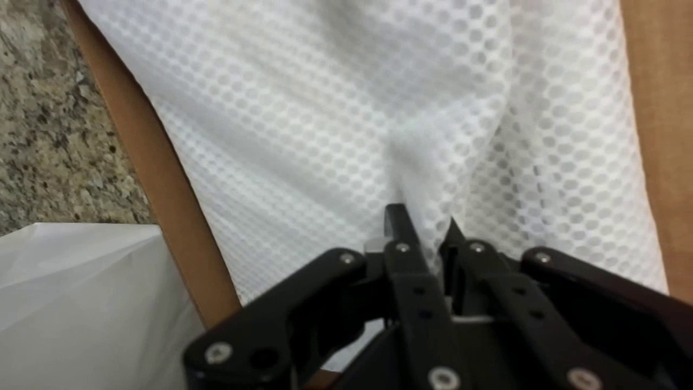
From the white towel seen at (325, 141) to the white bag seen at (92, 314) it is 15.4cm.
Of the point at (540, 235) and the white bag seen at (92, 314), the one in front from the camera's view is the point at (540, 235).
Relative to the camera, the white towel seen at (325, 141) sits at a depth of 16.3cm.
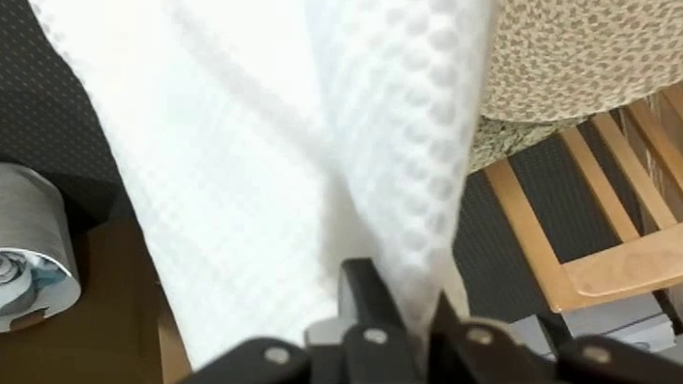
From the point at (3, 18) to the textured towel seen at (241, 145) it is 156.4cm.
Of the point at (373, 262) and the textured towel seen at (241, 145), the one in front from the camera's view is the point at (373, 262).
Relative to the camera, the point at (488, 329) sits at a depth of 13.2cm.
